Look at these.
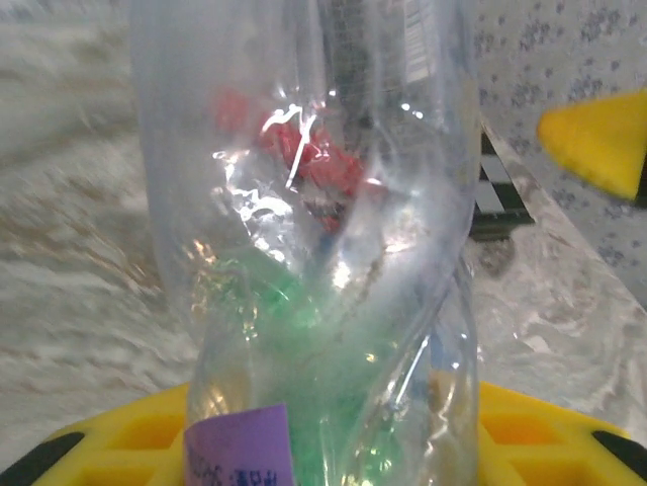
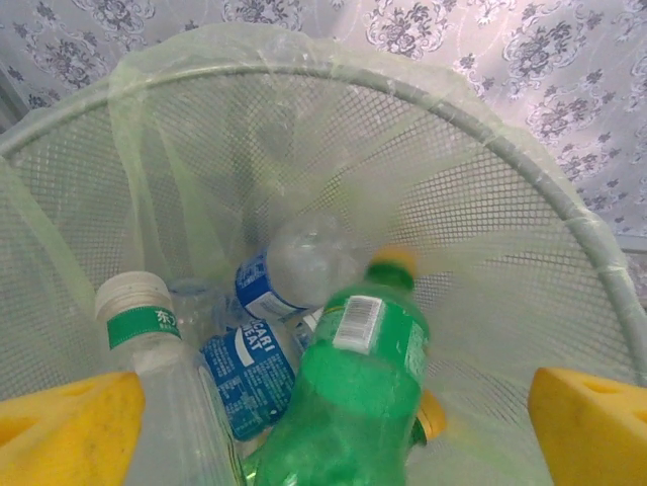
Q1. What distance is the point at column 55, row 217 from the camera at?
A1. Roughly 17.7 cm from the viewpoint.

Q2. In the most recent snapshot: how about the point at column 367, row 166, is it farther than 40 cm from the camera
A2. no

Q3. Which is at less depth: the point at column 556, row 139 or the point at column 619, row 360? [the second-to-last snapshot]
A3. It looks like the point at column 556, row 139 is nearer.

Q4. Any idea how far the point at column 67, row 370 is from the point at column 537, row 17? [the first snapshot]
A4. About 72.3 cm, straight-line.

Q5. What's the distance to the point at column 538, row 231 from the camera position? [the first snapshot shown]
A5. 53.2 cm from the camera.

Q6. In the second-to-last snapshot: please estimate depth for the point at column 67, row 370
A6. Estimated at 24.8 cm.

